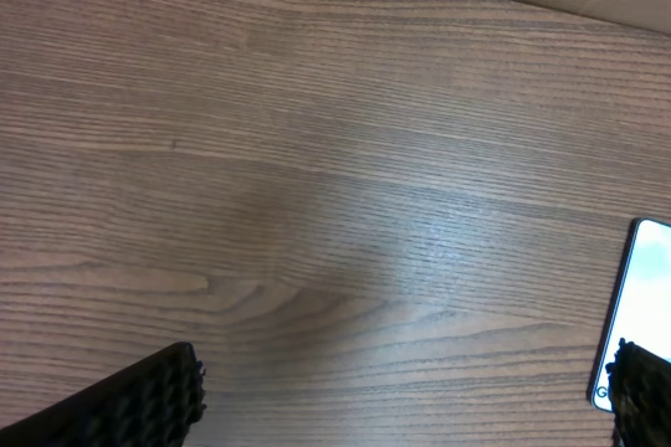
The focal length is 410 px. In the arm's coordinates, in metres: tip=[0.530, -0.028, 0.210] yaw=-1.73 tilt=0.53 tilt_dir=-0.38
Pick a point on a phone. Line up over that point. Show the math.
Phone: at (665, 277)
Where the gripper would land: (357, 284)
Error right in the picture ≈ 0.249 m
Error up in the picture ≈ 0.006 m
Picture right, in the arm's axes = (cos(yaw), sin(yaw)) = (cos(-1.73), sin(-1.73)) = (-0.159, -0.987)
Picture up, in the arm's axes = (-sin(yaw), cos(yaw)) = (0.987, -0.159)
Move = error right * picture right + error up * picture up = 0.249 * (-0.159, -0.987) + 0.006 * (0.987, -0.159) = (-0.034, -0.247) m
Target = tip + move = (0.530, -0.028) + (-0.034, -0.247) = (0.496, -0.275) m
Distance to move = sqrt((-0.034)^2 + (-0.247)^2) = 0.249 m
Already lined up (within 0.02 m)? 0.249 >= 0.02, so no
